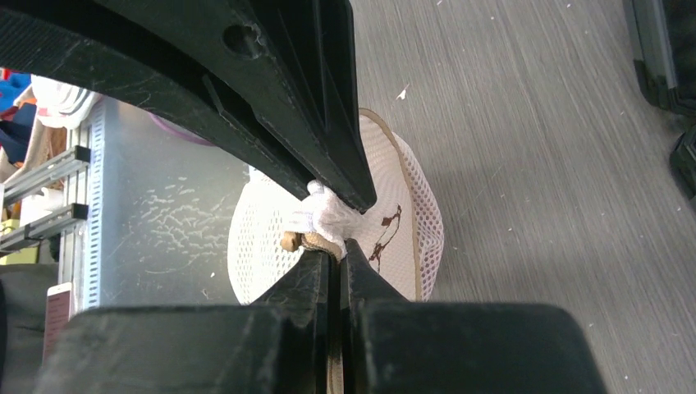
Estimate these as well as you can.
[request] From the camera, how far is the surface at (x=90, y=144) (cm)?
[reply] 69.6 cm.
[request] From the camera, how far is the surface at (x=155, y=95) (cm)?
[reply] 9.4 cm.
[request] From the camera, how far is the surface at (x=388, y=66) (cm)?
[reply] 44.3 cm.
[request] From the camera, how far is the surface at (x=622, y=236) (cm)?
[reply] 31.0 cm.
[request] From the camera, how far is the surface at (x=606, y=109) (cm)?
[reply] 33.3 cm.
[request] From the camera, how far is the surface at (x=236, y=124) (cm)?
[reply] 10.5 cm.
